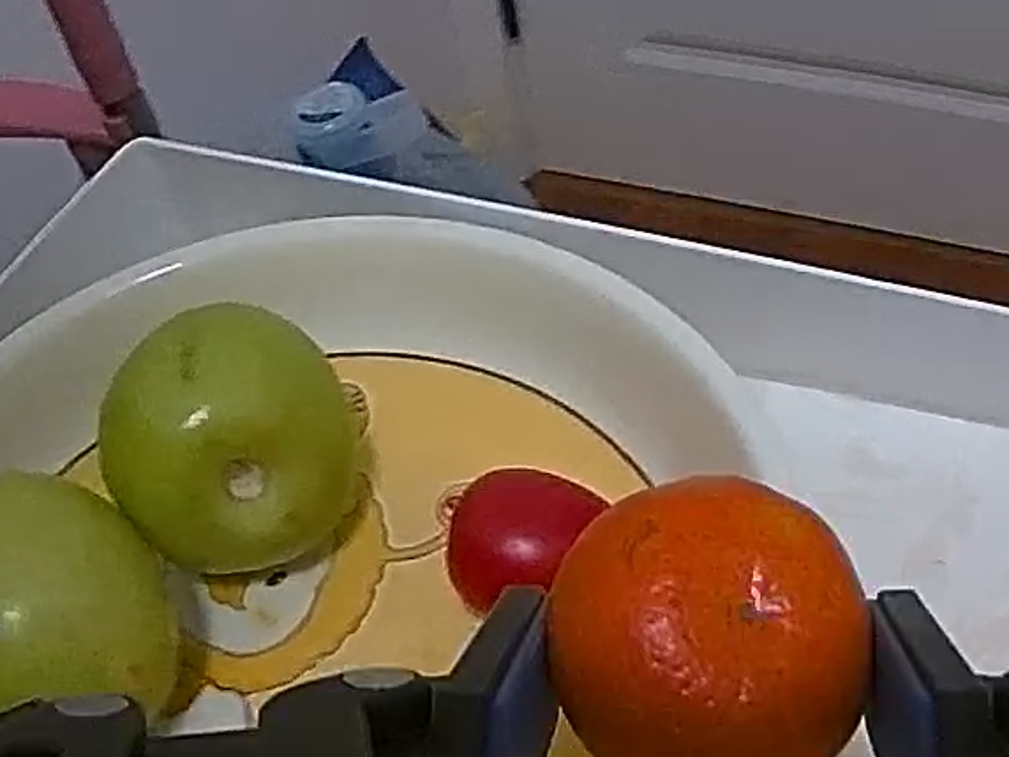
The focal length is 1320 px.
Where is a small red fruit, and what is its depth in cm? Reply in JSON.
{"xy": [510, 526], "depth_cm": 24.0}
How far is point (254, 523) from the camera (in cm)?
24.2
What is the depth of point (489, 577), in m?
0.238
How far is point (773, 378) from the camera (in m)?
0.293
